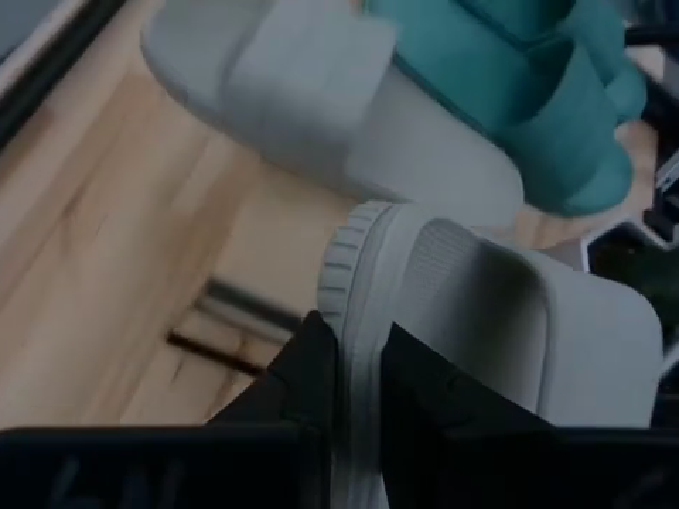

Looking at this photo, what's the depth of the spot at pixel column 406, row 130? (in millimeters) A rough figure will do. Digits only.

303

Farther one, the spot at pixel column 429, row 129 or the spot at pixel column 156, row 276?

spot at pixel column 156, row 276

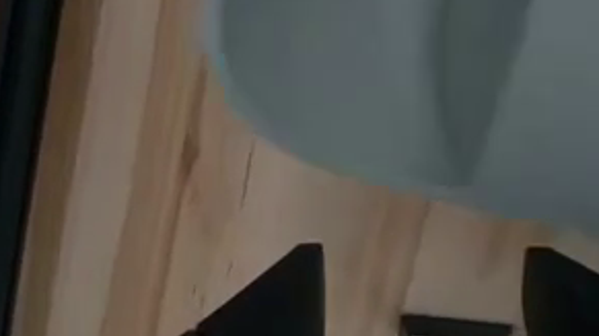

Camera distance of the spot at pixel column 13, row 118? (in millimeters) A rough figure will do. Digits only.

292

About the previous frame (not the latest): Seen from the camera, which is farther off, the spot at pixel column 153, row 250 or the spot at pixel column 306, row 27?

spot at pixel column 153, row 250

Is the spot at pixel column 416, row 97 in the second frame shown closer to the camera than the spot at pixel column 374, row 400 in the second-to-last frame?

No.

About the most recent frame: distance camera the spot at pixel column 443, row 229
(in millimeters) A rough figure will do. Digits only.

316

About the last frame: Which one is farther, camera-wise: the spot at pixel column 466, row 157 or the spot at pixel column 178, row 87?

spot at pixel column 178, row 87

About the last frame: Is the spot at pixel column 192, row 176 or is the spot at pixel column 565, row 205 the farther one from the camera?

spot at pixel column 192, row 176

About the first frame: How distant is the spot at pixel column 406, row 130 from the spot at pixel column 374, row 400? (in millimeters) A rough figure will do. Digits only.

244

